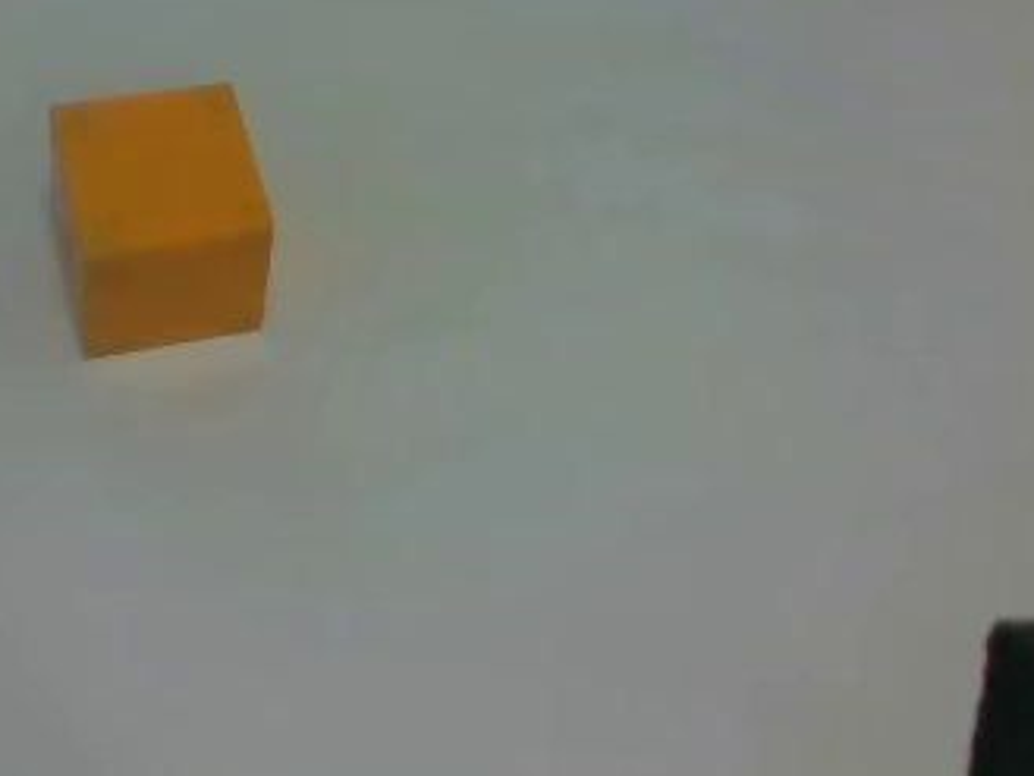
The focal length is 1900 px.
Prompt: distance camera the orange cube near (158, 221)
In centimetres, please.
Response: Approximately 38.1 centimeters.

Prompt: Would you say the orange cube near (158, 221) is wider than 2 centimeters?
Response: yep

